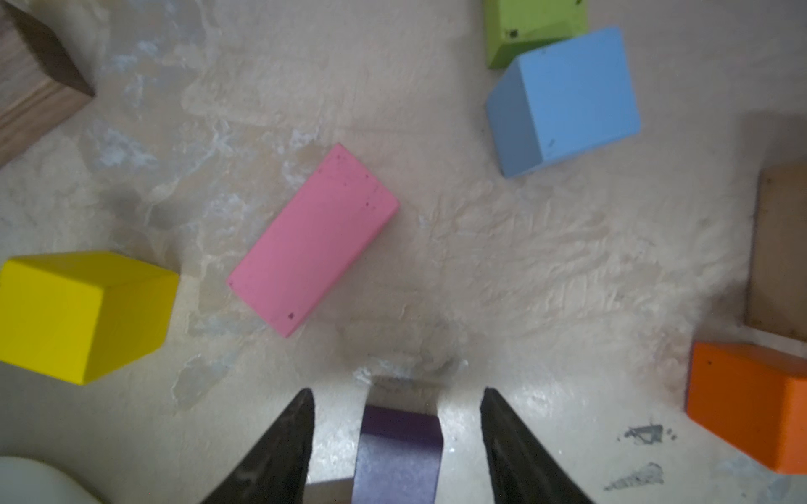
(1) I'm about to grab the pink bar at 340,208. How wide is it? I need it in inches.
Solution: 1.1 inches.
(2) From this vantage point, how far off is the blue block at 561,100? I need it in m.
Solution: 0.082 meters.
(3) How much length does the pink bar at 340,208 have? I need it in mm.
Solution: 60 millimeters.
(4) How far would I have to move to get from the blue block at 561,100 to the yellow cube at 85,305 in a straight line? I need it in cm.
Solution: 15.1 centimeters.
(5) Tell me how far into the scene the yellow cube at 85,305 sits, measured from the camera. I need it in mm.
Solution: 84 millimeters.
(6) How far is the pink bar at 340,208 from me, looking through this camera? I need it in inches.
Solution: 3.9 inches.
